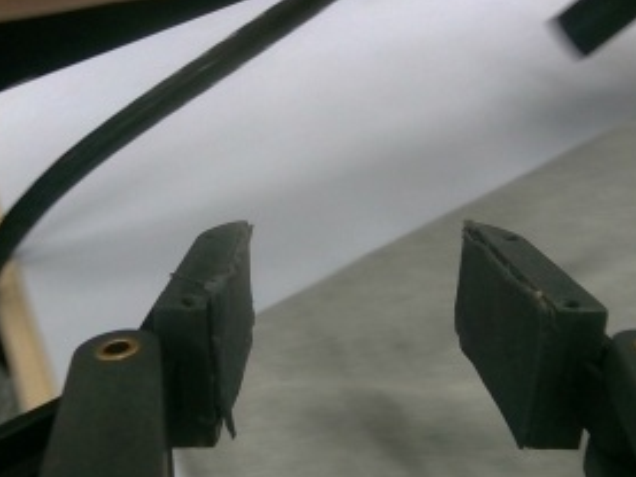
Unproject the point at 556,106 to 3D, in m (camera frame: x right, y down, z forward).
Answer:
(0.119, -0.066, 0.248)

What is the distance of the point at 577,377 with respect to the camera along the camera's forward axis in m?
0.072

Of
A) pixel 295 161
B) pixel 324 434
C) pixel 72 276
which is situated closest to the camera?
pixel 324 434

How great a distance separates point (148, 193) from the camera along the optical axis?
0.774 ft

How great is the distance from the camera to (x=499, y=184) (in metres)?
0.218

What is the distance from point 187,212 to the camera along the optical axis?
22.4 cm

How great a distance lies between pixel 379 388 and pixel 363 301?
0.110ft

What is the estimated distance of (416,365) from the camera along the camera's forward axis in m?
0.165

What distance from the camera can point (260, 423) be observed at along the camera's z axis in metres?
0.159

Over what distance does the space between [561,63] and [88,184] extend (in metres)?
0.259

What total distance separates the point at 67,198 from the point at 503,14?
27.9 cm

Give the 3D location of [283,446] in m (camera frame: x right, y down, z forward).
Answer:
(-0.011, 0.063, 0.154)

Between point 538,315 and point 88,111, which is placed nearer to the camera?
point 538,315

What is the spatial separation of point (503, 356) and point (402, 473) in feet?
0.261

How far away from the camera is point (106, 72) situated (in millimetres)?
320

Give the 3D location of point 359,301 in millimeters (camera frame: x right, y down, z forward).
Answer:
(15, 23, 183)

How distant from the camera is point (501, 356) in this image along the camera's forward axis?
0.083 m

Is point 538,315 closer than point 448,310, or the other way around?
point 538,315

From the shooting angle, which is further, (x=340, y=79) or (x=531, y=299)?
(x=340, y=79)

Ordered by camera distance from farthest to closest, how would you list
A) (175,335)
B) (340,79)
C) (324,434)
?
(340,79)
(324,434)
(175,335)

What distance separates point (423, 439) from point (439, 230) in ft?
0.274

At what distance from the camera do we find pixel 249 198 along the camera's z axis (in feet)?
0.742
